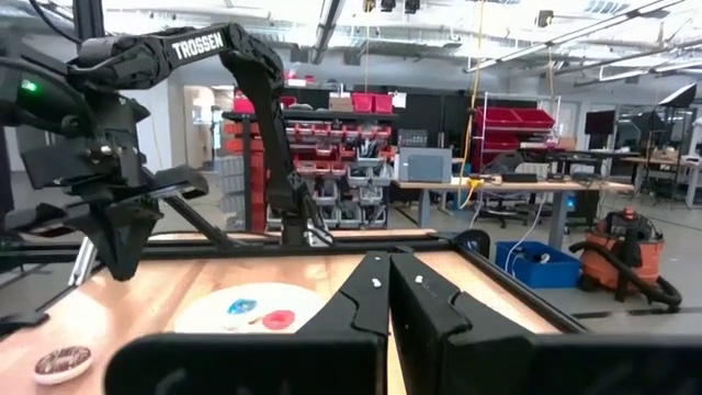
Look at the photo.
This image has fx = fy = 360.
**Question:** Based on this photo, what's the distance between point (637, 34) and point (273, 281)? (Unit: millimeters)
**Answer:** 6003 mm

**Question:** What's the as-the-crow-flies distance from point (446, 339) to point (19, 289)? (Unit: millimeters)
**Answer:** 2871 mm

**Question:** In the actual world, point (77, 114) is how far from point (49, 134)? (Unit: millimeters)
**Answer:** 32 mm

**Question:** Estimate the camera's range to point (273, 281). (Unit: millimeters)
**Answer:** 625 mm

**Question:** I'd like to know how much farther point (584, 212) is than point (49, 134) from where the camera is. (Unit: millimeters)
**Answer:** 3103 mm

